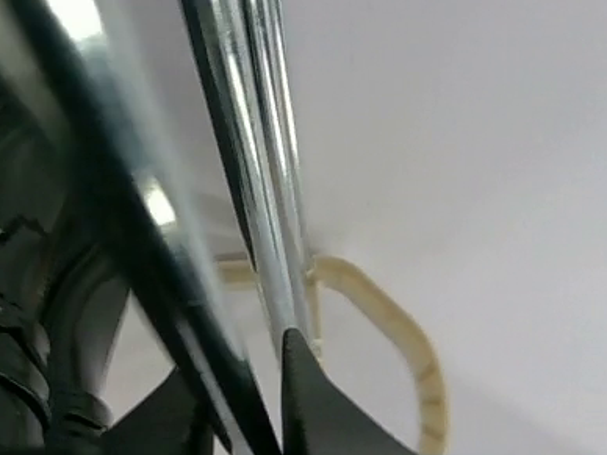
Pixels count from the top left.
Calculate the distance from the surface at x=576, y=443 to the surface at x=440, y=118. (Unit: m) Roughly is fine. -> 0.39 metres
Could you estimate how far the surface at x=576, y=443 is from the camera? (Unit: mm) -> 558 millimetres
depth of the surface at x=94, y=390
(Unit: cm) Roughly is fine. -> 27 centimetres
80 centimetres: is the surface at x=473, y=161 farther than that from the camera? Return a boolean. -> False
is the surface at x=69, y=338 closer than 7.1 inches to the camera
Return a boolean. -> False
